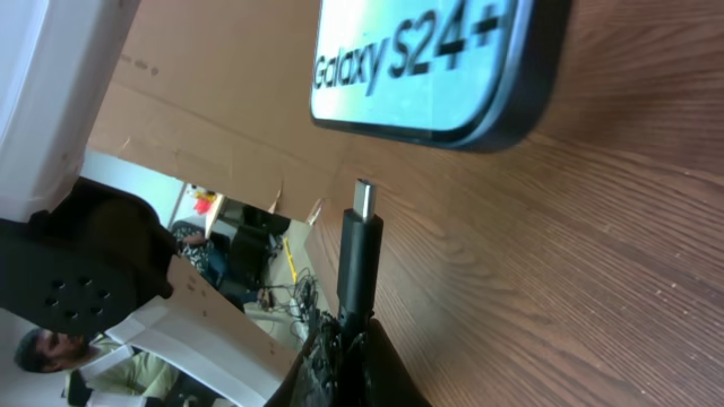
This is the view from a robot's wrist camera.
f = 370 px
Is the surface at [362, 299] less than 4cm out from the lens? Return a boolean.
false
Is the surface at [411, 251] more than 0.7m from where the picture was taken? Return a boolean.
false
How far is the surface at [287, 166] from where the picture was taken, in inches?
The surface at [287, 166] sits about 34.6in away.
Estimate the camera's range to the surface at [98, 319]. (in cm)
It's 23.0cm away.
